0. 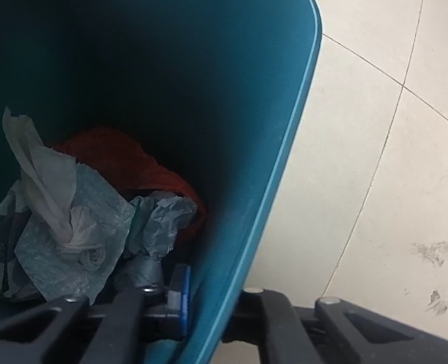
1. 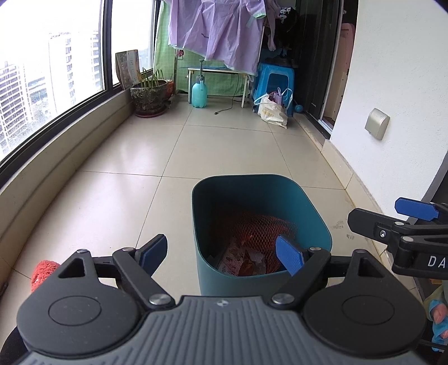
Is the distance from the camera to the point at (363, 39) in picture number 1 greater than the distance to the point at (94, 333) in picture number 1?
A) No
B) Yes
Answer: B
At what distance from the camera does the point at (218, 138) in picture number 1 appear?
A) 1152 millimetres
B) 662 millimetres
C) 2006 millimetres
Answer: A
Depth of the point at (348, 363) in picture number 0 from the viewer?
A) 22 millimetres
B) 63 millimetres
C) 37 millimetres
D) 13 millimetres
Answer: B
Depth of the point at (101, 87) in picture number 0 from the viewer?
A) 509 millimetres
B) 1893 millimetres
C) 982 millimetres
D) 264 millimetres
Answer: D
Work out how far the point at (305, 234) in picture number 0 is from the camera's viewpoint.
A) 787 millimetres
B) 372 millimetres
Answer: B
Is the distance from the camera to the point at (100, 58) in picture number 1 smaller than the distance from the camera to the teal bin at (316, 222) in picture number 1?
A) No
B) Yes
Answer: A
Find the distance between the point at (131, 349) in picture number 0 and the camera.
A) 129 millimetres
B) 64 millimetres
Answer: B
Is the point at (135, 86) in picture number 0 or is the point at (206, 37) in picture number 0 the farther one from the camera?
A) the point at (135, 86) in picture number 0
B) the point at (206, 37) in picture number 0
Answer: A
